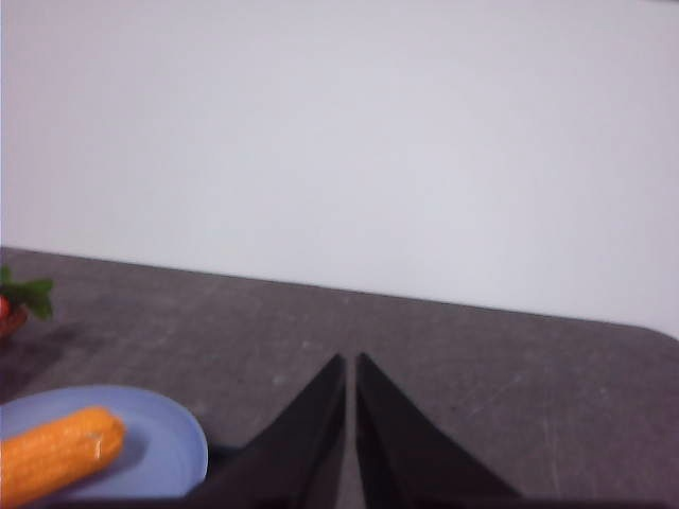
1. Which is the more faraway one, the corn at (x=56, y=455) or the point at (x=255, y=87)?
the point at (x=255, y=87)
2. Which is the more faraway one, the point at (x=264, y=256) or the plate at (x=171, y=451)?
the point at (x=264, y=256)
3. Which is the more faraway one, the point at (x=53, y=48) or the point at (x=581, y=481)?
the point at (x=53, y=48)
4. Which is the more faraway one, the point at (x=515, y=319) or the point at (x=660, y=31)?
the point at (x=515, y=319)
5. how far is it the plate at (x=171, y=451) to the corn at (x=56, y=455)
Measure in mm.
approx. 85 millimeters
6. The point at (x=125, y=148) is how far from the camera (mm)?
approx. 738 millimeters
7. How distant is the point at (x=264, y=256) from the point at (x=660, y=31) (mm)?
approx. 631 millimeters
